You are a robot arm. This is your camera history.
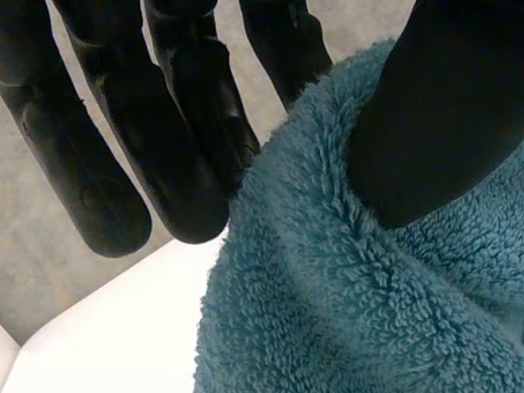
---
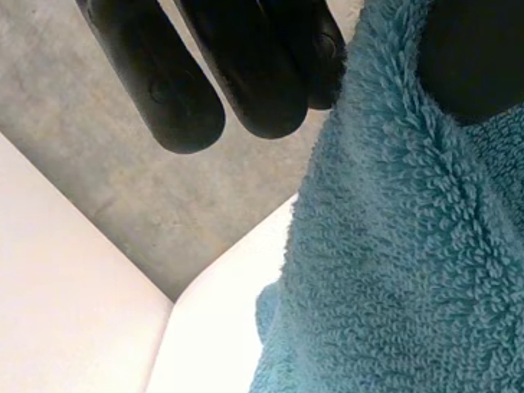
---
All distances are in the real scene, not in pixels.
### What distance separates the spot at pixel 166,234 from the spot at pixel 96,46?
231 millimetres

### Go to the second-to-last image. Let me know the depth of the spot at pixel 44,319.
713 millimetres

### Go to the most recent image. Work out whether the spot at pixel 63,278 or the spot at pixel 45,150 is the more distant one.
the spot at pixel 45,150

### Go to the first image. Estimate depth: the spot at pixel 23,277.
698 millimetres

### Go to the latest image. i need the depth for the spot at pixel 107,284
636 millimetres

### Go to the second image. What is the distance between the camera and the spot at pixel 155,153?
678 millimetres

